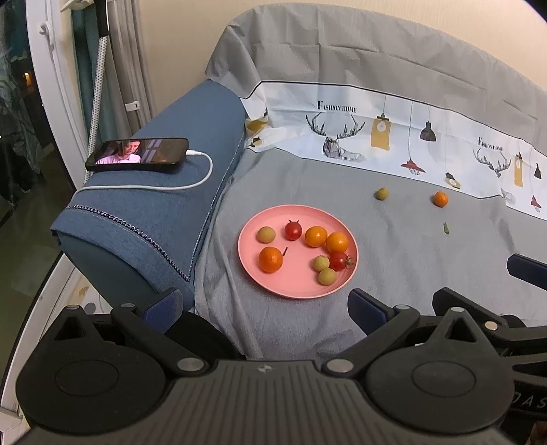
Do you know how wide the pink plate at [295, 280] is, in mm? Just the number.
196
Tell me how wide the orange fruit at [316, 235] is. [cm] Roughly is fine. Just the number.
4
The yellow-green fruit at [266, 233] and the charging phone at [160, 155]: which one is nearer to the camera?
charging phone
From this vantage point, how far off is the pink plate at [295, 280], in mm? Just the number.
385
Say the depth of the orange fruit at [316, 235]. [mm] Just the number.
418
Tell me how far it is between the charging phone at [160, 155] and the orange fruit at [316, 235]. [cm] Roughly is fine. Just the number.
28
